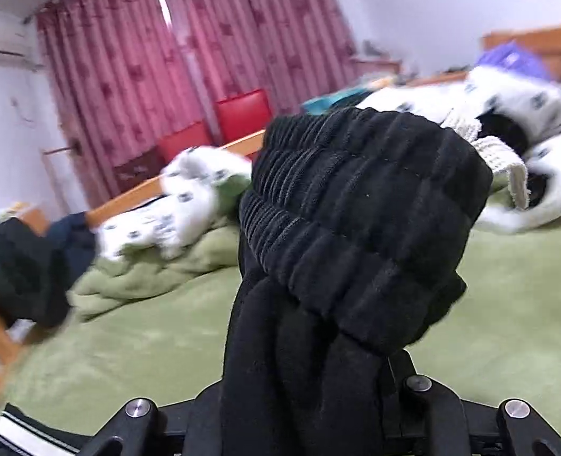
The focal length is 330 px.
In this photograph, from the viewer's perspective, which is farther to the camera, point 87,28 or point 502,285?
point 87,28

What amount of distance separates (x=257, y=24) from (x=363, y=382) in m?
2.551

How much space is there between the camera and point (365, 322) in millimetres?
74

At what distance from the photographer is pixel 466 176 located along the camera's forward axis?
0.071 meters

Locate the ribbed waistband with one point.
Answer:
[364,216]

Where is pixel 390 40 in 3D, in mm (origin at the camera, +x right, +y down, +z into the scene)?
(724, -1336, 1935)

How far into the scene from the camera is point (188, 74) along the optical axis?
7.125 feet

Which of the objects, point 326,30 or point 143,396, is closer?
point 143,396

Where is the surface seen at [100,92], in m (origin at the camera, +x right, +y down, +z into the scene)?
(-1.455, -1.054, 2.137)

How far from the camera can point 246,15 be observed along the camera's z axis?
205.9cm

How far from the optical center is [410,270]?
7.2 cm

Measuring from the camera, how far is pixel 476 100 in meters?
0.494

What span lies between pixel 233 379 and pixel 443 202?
6.6cm

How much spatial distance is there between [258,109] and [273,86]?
0.922 feet

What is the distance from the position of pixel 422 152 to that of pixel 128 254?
88.9 cm

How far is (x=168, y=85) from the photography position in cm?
218.7

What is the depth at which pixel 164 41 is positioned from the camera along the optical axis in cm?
206.7
